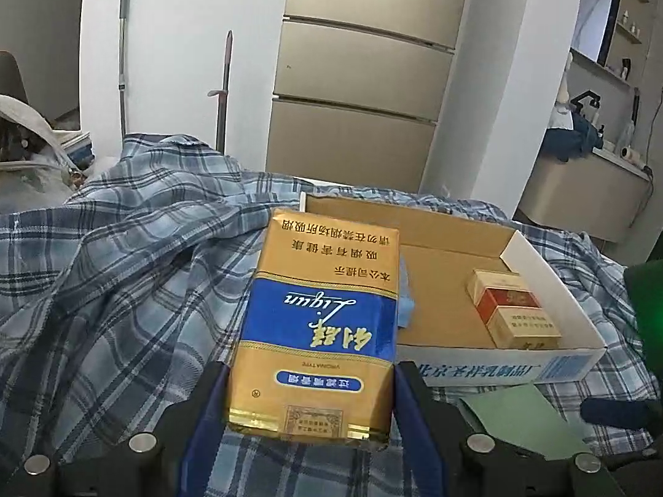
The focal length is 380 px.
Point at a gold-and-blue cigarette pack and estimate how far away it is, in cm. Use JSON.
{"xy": [313, 360], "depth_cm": 11.2}
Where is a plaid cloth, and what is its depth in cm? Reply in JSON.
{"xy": [12, 346], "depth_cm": 14.1}
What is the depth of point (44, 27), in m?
2.063
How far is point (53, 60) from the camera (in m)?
2.356
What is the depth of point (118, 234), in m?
0.268
